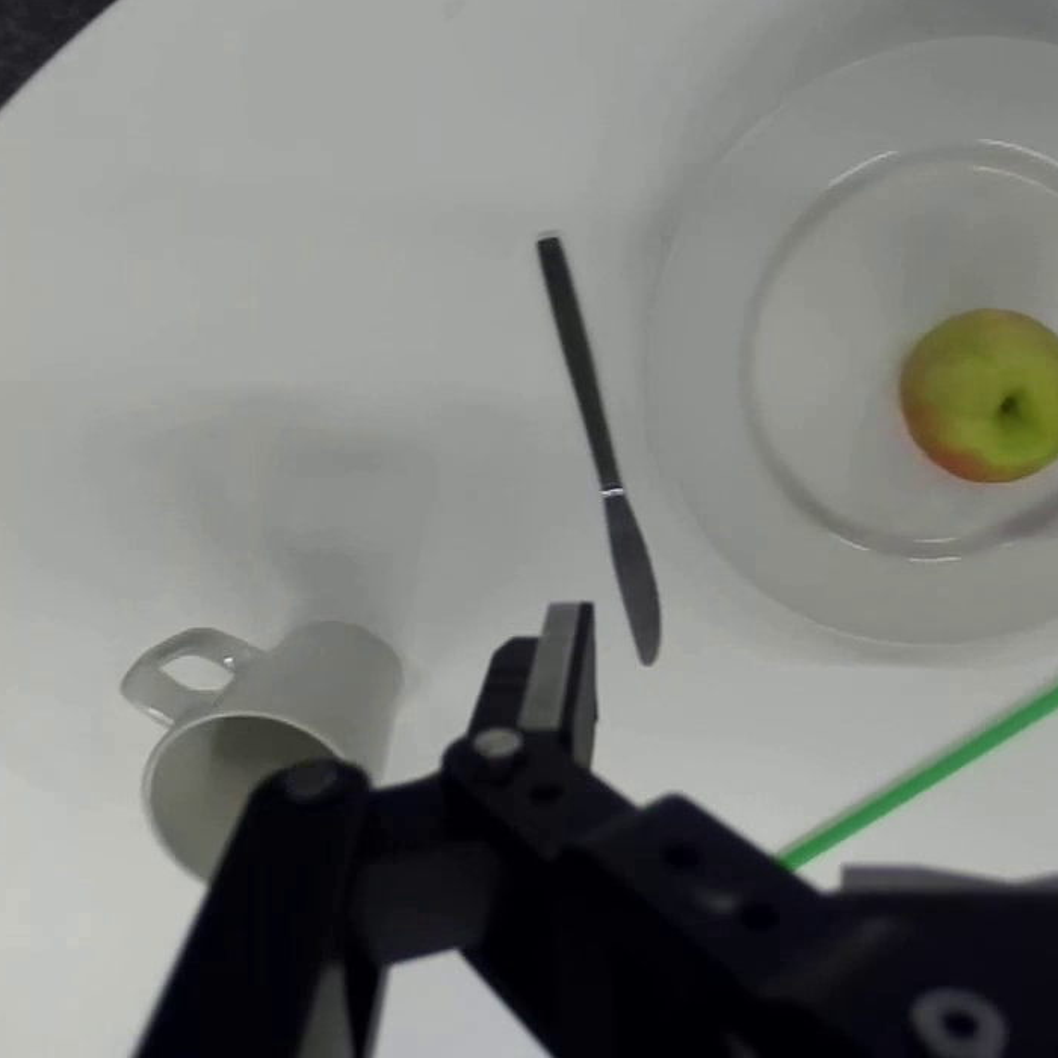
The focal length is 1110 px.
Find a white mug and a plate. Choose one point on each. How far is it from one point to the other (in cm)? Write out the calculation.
White mug: pixel (303, 705), depth ≈ 42.2 cm
Plate: pixel (975, 176), depth ≈ 44.0 cm
Offset in the image plane ≈ 33.3 cm
Depth offset = 44.0 - 42.2 = 1.8 cm
Straight-line distance = sqrt(offset in the image plane^2 + depth offset^2) = sqrt(33.3^2 + 1.8^2) = 33.3 cm
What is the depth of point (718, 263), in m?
0.447
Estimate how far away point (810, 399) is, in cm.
46.5
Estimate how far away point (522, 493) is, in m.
0.483
